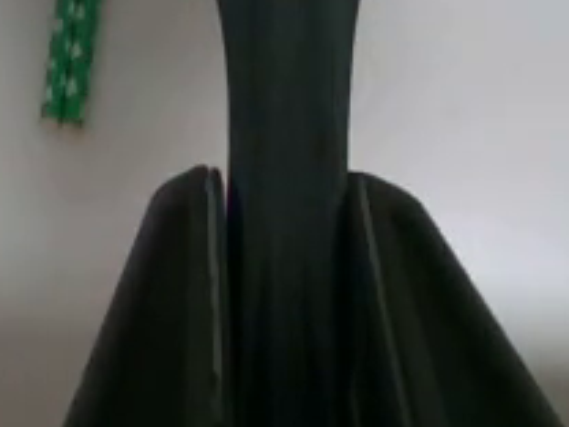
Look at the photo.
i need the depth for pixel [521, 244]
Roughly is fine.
33 cm
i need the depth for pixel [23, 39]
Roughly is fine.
30 cm
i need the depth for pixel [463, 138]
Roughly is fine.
32 cm
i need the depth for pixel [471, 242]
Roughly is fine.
32 cm
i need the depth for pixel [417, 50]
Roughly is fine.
32 cm
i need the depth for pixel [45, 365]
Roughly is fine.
31 cm
